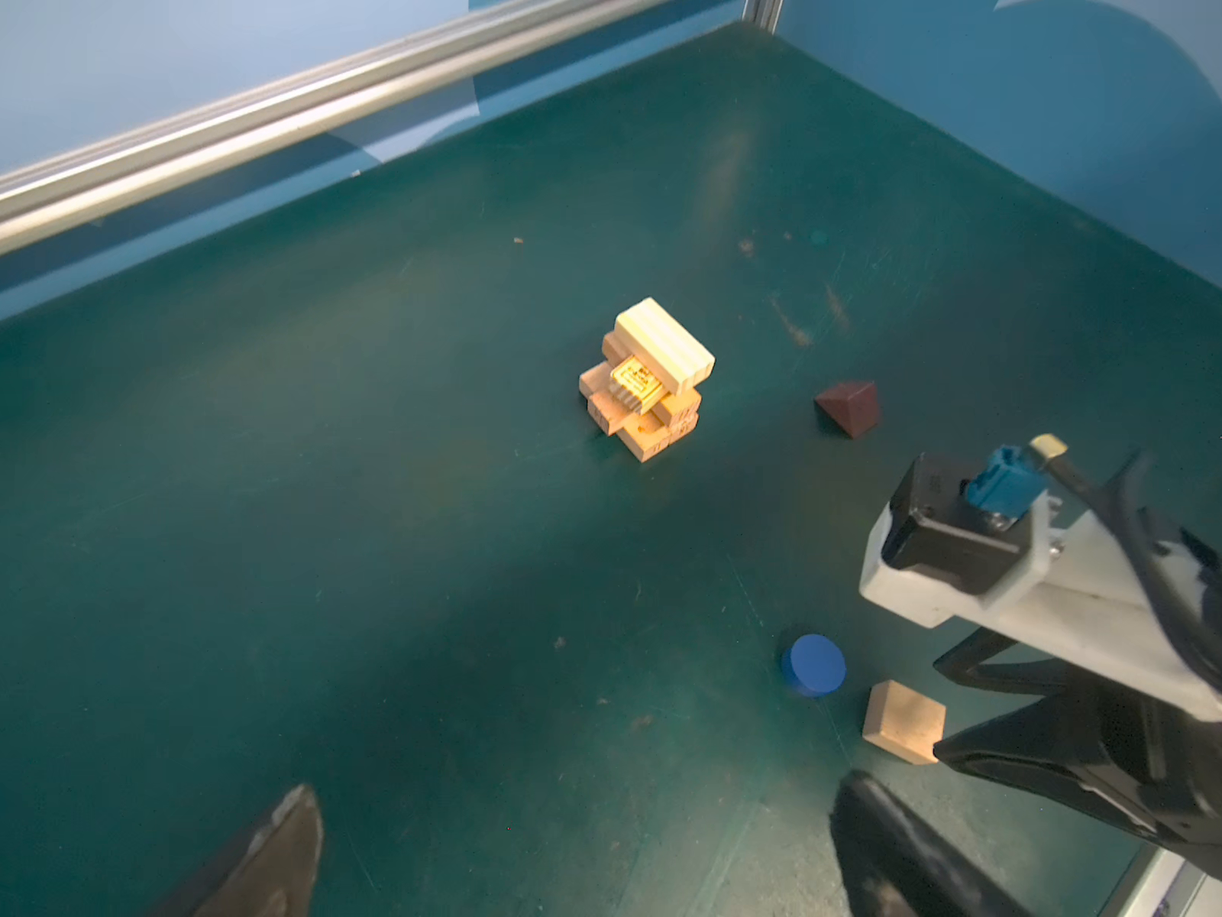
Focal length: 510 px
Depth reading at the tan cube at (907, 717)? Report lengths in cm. 27.0
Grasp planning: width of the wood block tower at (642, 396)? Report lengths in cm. 8.4
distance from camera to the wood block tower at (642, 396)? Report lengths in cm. 31.0
